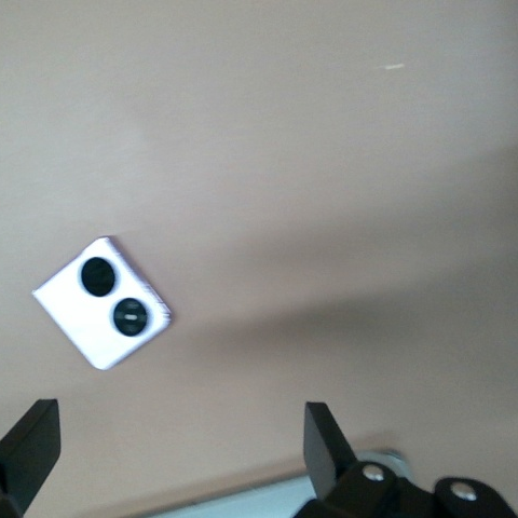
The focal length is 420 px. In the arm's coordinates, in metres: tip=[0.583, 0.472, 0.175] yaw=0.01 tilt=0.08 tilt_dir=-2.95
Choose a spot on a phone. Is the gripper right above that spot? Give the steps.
Phone: at (98, 299)
Going straight down, the gripper lands at: (214, 306)
Offset right in the picture ≈ -0.093 m
Offset up in the picture ≈ 0.008 m
Picture right, in the arm's axes = (cos(yaw), sin(yaw)) = (cos(0.01), sin(0.01)) = (1.000, 0.010)
Picture up, in the arm's axes = (-sin(yaw), cos(yaw)) = (-0.010, 1.000)
Move = offset right × picture right + offset up × picture up = -0.093 × (1.000, 0.010) + 0.008 × (-0.010, 1.000) = (-0.093, 0.007) m
Goal = tip + move = (0.583, 0.472) + (-0.093, 0.007) = (0.490, 0.479) m
Distance to move = √((-0.093)² + 0.007²) = 0.093 m
Lined up (within 0.02 m)? 0.093 ≥ 0.02, so no
